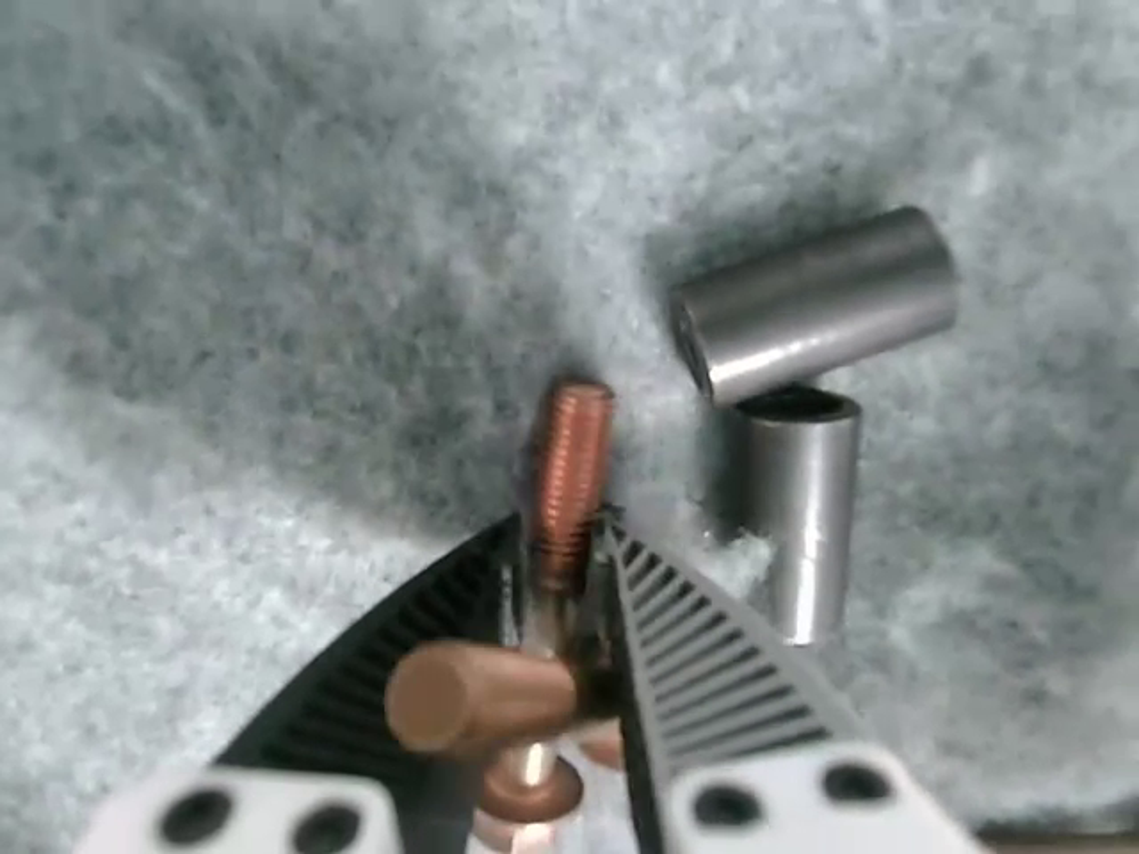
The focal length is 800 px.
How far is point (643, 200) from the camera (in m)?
0.110
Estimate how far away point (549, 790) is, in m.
0.123
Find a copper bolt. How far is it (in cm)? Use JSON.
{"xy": [579, 426], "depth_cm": 11.2}
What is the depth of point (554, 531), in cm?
11.6
